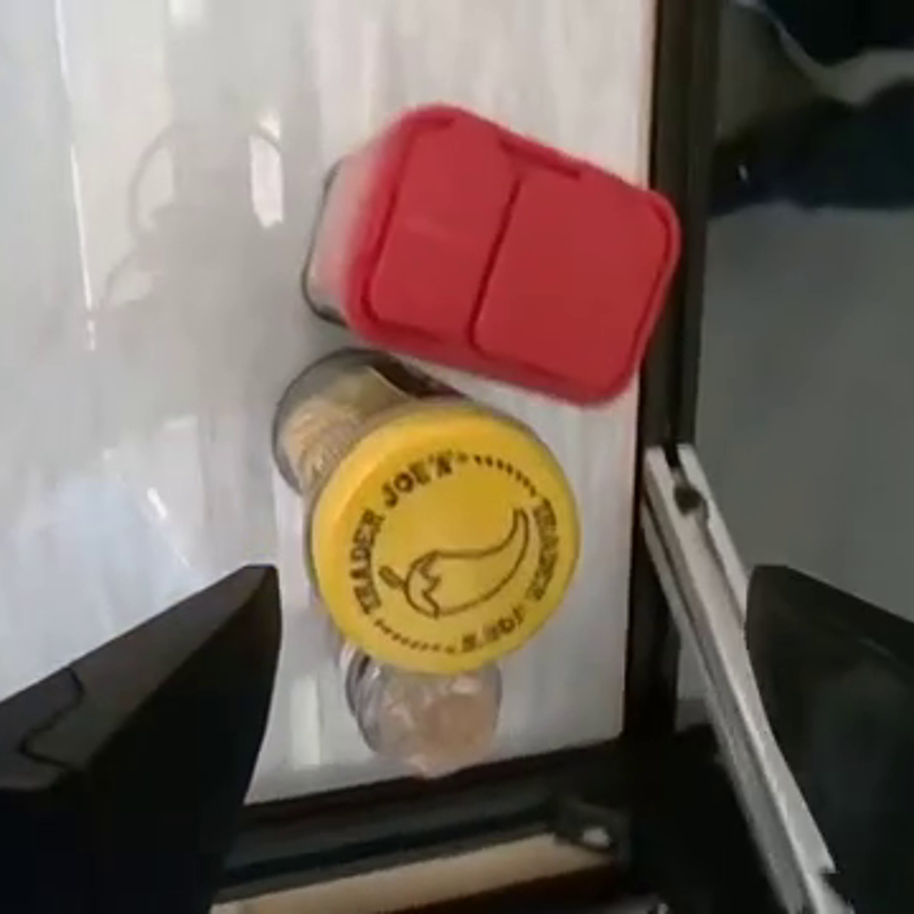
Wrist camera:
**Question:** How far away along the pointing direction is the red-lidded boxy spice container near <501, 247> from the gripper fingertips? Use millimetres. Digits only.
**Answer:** 70

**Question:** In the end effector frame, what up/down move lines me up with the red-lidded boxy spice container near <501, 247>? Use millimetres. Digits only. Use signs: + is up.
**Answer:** +40

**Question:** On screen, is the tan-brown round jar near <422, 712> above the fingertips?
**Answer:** no

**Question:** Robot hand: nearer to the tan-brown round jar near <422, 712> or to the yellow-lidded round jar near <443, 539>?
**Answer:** yellow-lidded round jar

